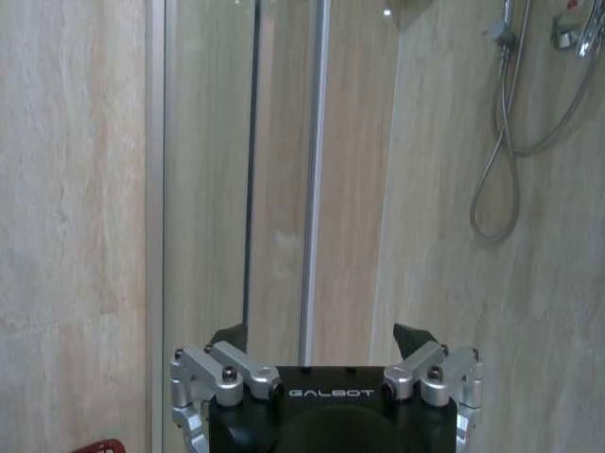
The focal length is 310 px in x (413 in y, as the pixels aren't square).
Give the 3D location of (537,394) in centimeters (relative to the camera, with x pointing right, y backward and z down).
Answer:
(64.0, -84.5, 34.3)

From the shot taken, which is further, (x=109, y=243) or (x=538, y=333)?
(x=538, y=333)

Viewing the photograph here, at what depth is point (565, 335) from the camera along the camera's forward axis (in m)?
0.799

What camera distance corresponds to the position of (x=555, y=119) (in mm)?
810

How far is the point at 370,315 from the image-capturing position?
1242 mm

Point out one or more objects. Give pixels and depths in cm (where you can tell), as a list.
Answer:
- shower hose (501, 169): 90.2 cm
- hamper (96, 445)

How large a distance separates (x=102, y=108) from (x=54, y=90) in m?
0.074

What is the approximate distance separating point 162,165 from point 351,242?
0.673 m

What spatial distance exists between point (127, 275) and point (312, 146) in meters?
0.534

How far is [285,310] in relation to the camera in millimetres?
376

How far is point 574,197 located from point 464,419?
88.8cm

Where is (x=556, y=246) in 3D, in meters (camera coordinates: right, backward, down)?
(0.664, -0.812, 0.034)

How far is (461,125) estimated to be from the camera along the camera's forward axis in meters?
0.986

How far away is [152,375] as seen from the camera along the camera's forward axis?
694 millimetres

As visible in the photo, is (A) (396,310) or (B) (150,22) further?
(A) (396,310)

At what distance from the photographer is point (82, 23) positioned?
567mm

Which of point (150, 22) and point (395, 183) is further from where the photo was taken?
point (395, 183)

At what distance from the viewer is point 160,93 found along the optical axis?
629 millimetres
